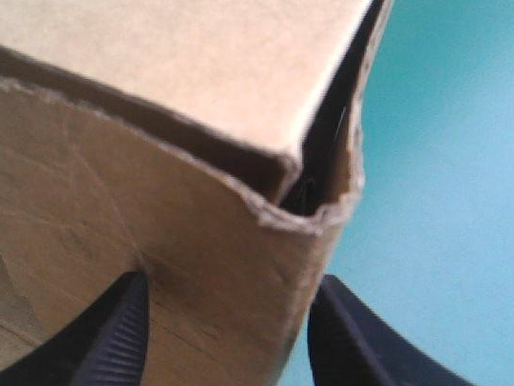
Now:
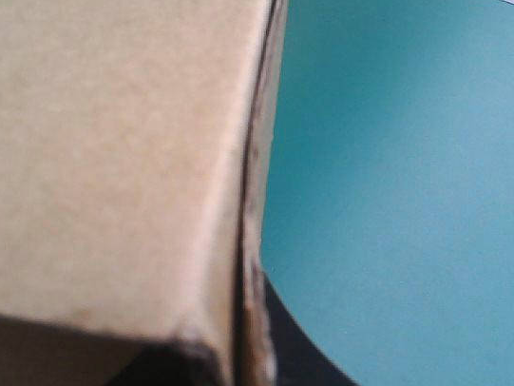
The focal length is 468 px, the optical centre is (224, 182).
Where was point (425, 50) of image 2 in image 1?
[472, 53]
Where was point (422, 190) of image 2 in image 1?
[451, 182]
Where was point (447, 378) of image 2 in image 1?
[450, 347]
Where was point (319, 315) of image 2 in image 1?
[341, 278]
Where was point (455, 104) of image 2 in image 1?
[494, 107]
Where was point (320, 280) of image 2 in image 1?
[346, 250]
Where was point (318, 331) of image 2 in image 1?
hidden
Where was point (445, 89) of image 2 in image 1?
[486, 92]
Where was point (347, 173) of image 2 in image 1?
[382, 159]
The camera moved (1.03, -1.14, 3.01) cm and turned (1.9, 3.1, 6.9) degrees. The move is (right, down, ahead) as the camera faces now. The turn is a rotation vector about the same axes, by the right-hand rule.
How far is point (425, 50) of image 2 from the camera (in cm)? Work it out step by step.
Same point in image 1: (472, 53)
Lens distortion: small
With the camera's turn undone = (472, 53) rotated by (-1.9, -3.1, -6.9) degrees = (423, 46)
Disparity in y = 46 - 50 = -4 px, too small to triangulate
Depth by eye: about 36.8 cm
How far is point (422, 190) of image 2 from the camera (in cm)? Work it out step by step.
Same point in image 1: (451, 182)
Lens distortion: small
With the camera's turn undone = (451, 182) rotated by (-1.9, -3.1, -6.9) degrees = (420, 172)
Disparity in y = 172 - 190 = -18 px
Pixels from centre = 172 - 182 = -10 px
Depth = (focal length * move down - pixels from centre * move ahead) / disparity = (468 * (-1.14) - (-10) * 3.01) / (-18) = (-533.52 - (-30.1)) / (-18) = -503.42 / (-18) = 28.0 cm
